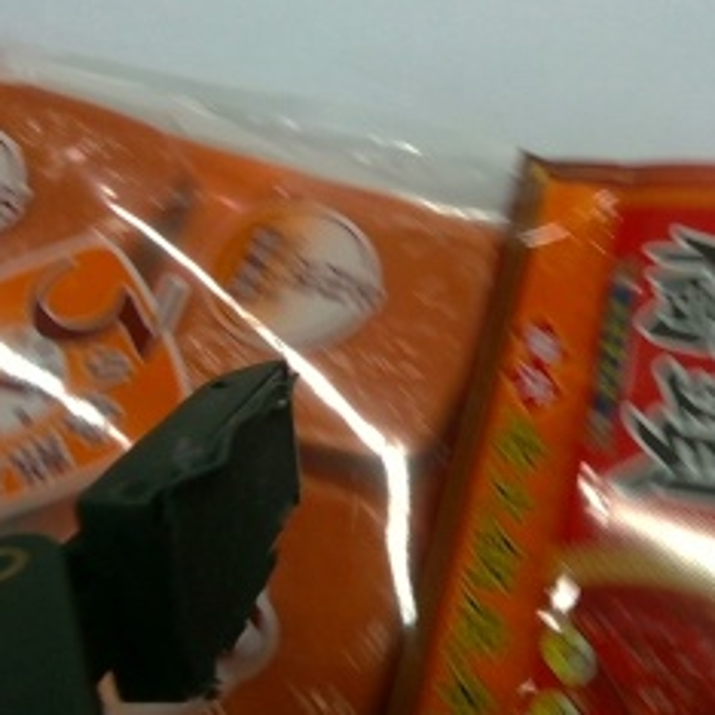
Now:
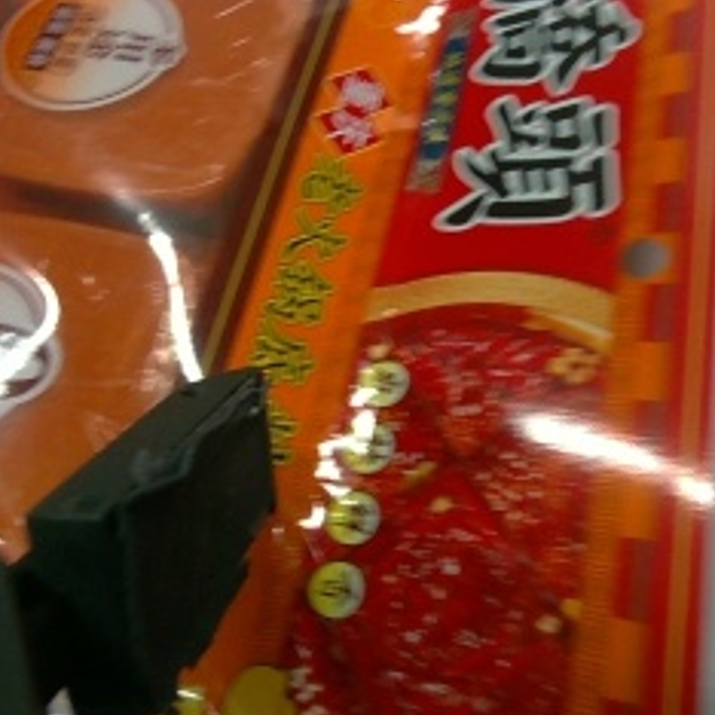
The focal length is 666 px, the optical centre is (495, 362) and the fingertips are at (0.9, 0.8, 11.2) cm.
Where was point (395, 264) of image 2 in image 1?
[574, 526]
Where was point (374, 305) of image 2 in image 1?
[560, 571]
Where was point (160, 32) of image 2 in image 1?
[360, 270]
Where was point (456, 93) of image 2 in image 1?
[624, 345]
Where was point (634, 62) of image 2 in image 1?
out of view
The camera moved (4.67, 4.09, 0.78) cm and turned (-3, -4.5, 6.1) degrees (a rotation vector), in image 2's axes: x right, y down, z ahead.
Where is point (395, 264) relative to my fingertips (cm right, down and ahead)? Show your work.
In image 1: (574, 526)
Lens distortion: small
Corrected for the turn = (574, 526) rotated by (3, 4.5, -6.1) degrees = (642, 479)
Parallax in x = 642 - 395 = 247 px
Pixels from centre = 642 - 495 = 147 px
Depth = (focal length * move right - pixels from centre * move ahead) / parallax = (666 * 4.67 - 147 * 0.78) / 247 = (3110.22 - 114.66) / 247 = 2995.56 / 247 = 12.1 cm
Right of the camera = (x - centre x) * depth / focal length = (395 - 495) * 12.1 / 666 = -1.8 cm
Down from the camera = (y - centre y) * depth / focal length = (264 - 362) * 12.1 / 666 = -1.8 cm
From the fingertips = (right, down, depth) - fingertips = (-1.8, -1.8, 12.1) - (0.9, 0.8, 11.2) = (-2.7, -2.6, 0.9) cm
Between the fingers? no
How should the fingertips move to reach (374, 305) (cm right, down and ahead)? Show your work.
In image 1: (560, 571)
Lens distortion: small
Corrected for the turn = (560, 571) rotated by (3, 4.5, -6.1) degrees = (632, 525)
Parallax in x = 632 - 374 = 258 px
Pixels from centre = 632 - 495 = 137 px
Depth = (focal length * move right - pixels from centre * move ahead) / parallax = (666 * 4.67 - 137 * 0.78) / 258 = (3110.22 - 106.86) / 258 = 3003.36 / 258 = 11.6 cm
Right of the camera = (x - centre x) * depth / focal length = (374 - 495) * 11.6 / 666 = -2.1 cm
Down from the camera = (y - centre y) * depth / focal length = (305 - 362) * 11.6 / 666 = -1.0 cm
From the fingertips = (right, down, depth) - fingertips = (-2.1, -1.0, 11.6) - (0.9, 0.8, 11.2) = (-3.0, -1.8, 0.4) cm
Between the fingers? maybe
